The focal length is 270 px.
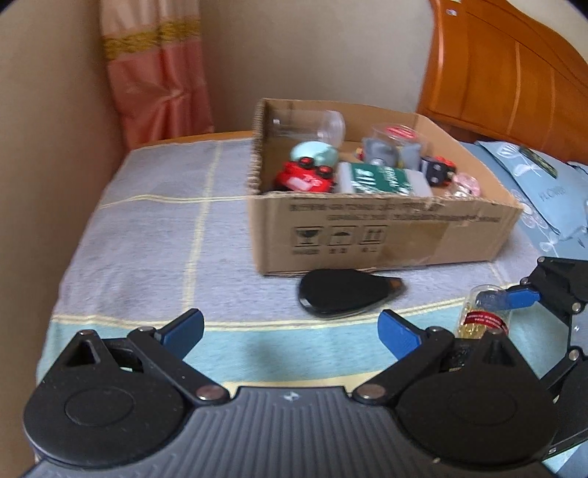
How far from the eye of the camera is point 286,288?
215mm

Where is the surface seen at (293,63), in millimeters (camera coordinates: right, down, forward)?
(8, -603, 749)

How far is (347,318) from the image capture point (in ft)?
0.650

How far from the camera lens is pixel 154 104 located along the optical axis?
53.0 cm

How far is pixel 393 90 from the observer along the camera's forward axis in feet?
2.682

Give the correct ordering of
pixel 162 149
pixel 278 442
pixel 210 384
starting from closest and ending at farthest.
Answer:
1. pixel 278 442
2. pixel 210 384
3. pixel 162 149

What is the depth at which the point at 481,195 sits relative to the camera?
0.819ft

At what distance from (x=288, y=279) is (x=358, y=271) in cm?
5.7

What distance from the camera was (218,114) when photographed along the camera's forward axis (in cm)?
86.0

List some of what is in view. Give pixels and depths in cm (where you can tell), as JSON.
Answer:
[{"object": "cardboard box", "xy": [386, 235], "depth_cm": 19.6}, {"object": "wooden headboard", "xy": [514, 65]}, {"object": "blue pillow", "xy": [544, 191]}]

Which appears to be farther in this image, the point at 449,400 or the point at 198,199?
the point at 198,199

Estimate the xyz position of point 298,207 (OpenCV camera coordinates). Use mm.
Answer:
(5, -25, 170)

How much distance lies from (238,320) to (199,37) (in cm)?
70.7

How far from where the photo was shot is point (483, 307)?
152 mm

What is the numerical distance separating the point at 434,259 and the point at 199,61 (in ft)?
2.330

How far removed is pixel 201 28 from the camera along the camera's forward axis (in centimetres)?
62.5

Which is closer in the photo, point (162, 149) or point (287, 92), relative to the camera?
point (162, 149)

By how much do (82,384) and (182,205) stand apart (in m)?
0.247
